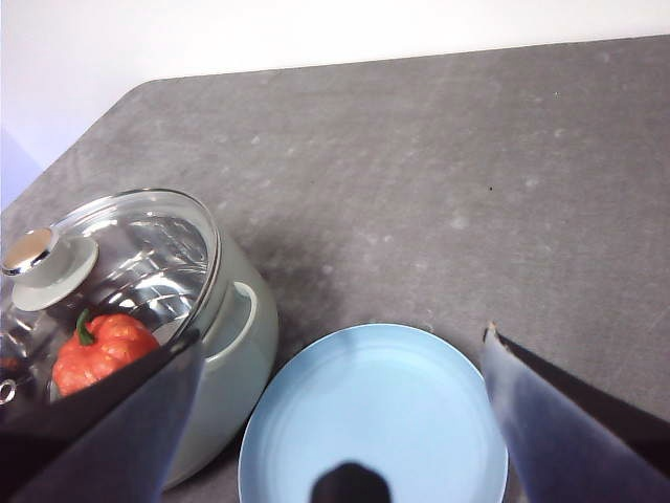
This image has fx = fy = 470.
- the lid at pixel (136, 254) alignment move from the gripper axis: left: 8.0 in, down: 4.0 in
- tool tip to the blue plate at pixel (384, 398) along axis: 7.9 in
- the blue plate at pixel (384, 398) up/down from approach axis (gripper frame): down: 7.1 in
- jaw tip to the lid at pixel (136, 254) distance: 15.5 in
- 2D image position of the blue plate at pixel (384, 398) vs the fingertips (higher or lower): lower
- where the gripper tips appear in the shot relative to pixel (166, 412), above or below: above
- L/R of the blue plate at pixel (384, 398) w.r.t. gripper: right
